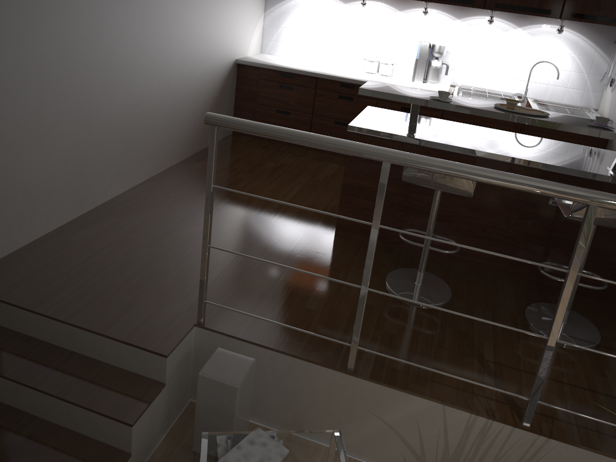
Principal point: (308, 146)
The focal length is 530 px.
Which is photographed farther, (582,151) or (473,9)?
(473,9)

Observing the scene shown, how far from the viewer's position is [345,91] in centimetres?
510

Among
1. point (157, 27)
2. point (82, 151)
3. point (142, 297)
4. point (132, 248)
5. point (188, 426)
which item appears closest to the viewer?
point (188, 426)

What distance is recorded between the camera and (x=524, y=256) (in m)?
3.28

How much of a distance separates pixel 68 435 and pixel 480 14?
4.71 m

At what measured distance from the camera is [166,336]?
2438 millimetres

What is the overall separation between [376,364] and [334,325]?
315mm

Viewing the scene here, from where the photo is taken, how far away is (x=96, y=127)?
11.3ft

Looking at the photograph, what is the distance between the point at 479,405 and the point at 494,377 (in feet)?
0.74

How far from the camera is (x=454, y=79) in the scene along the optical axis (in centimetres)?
537

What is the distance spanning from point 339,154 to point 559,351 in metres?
2.95

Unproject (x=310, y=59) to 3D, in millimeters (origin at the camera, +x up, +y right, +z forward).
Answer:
(952, 23, 5774)

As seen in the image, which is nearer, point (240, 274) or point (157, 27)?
point (240, 274)

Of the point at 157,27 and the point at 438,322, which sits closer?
the point at 438,322

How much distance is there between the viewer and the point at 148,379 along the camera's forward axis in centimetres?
237

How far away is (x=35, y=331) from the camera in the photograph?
2.53 metres

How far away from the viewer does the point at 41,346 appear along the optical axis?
249 cm

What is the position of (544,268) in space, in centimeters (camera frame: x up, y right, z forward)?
(-76, 146, 327)

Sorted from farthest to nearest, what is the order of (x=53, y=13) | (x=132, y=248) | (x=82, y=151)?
(x=82, y=151)
(x=132, y=248)
(x=53, y=13)

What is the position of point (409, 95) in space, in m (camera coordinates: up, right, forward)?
(0.30, 0.60, 3.11)

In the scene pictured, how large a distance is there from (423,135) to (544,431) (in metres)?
1.74

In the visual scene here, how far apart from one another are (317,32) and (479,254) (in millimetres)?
3160

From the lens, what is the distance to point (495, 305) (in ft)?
9.92
